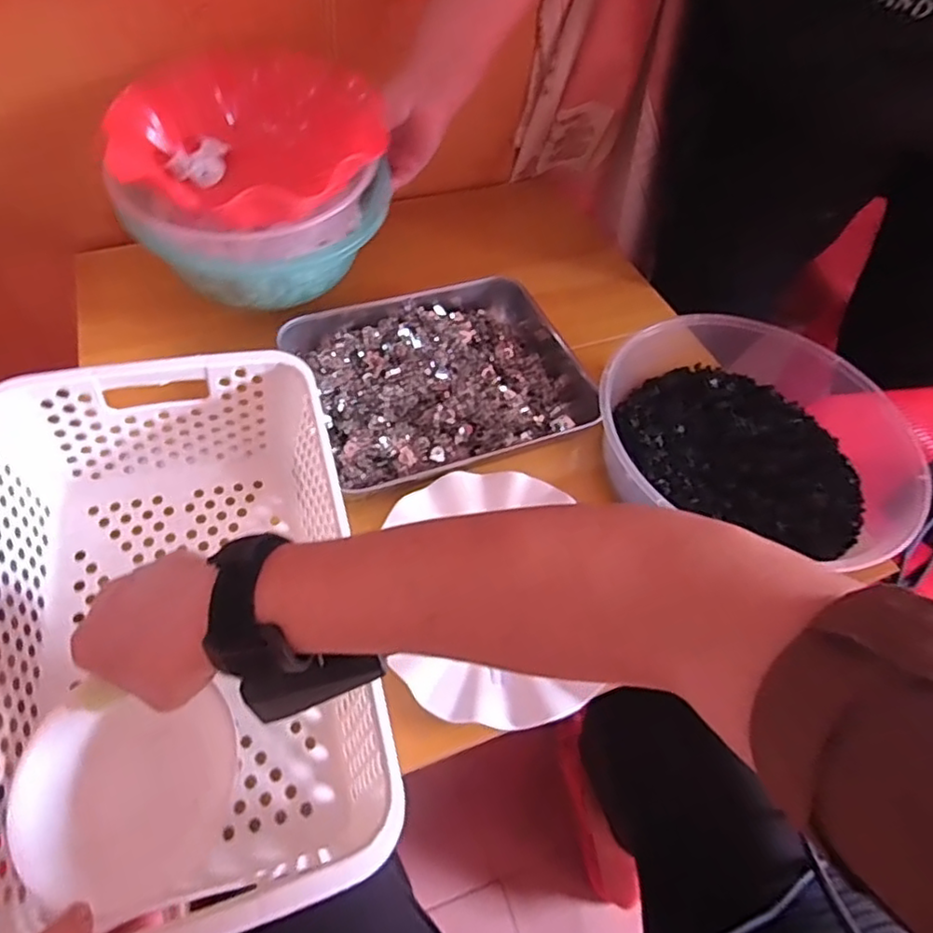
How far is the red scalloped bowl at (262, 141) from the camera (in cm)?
56.0
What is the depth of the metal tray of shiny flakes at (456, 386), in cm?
57.2
